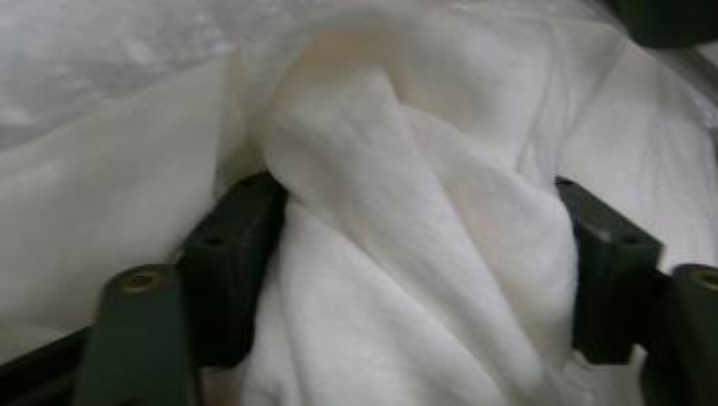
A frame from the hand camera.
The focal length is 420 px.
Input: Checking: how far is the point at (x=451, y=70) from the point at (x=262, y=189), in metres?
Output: 0.05 m
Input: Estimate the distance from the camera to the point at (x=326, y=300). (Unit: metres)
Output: 0.07 m
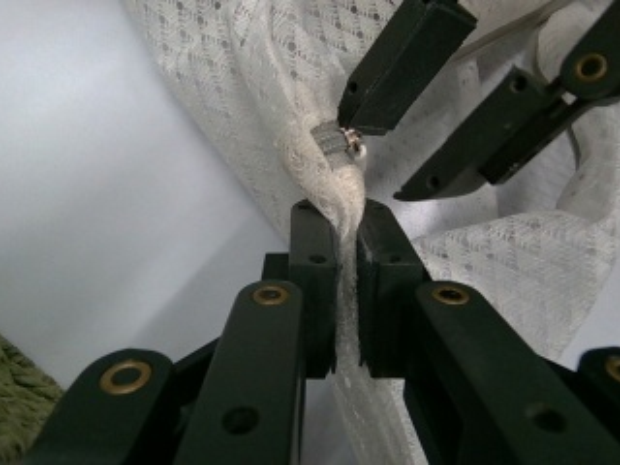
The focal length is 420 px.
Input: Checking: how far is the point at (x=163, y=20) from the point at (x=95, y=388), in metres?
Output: 0.11 m
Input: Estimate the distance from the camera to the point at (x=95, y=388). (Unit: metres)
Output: 0.05 m
